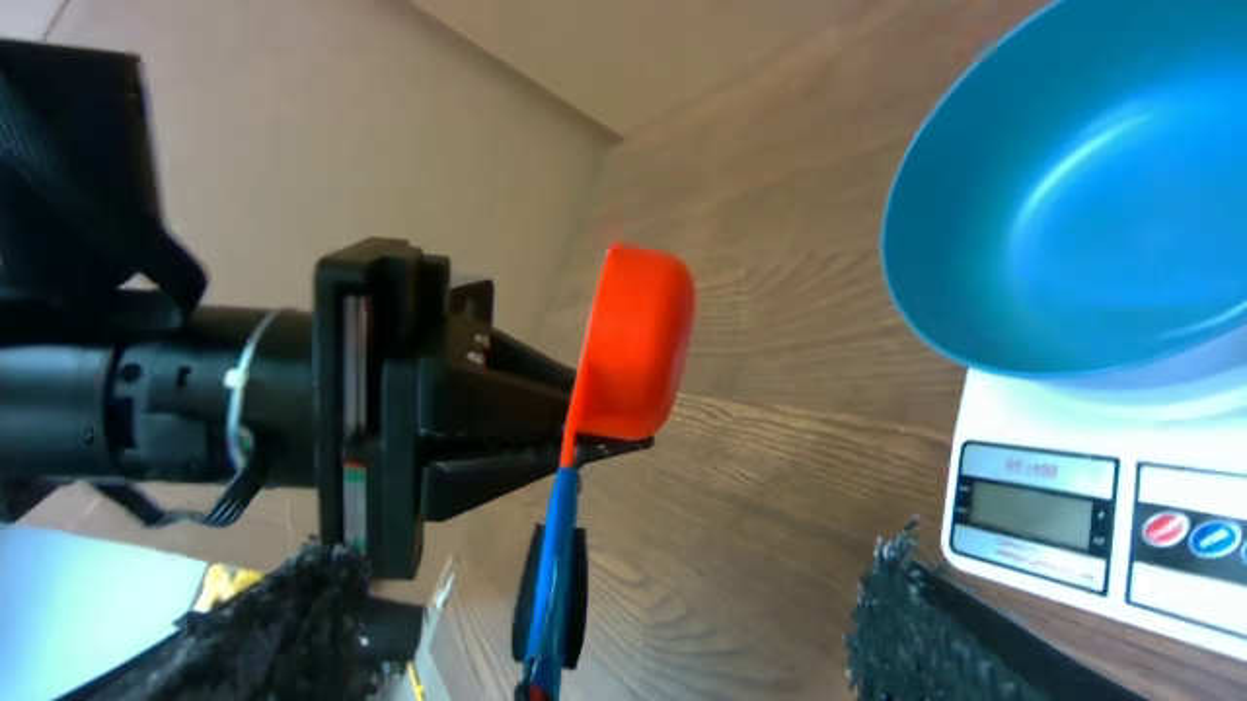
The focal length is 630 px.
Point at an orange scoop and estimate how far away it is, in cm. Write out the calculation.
Location: (638, 330)
Edge pixels: (615, 436), (656, 252)
Span in the image = sqrt((656 - 615)**2 + (436 - 252)**2) = 189 px
Actual span ~ 5.2 cm
Depth = focal length * actual span / span in the image = 630 * 5.2 / 189 = 17.3 cm
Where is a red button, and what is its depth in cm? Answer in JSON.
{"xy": [1166, 526], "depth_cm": 23.8}
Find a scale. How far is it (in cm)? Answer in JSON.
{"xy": [1097, 505], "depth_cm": 25.7}
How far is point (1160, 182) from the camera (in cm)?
26.0
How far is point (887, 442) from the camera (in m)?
0.376
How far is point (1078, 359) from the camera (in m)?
0.262
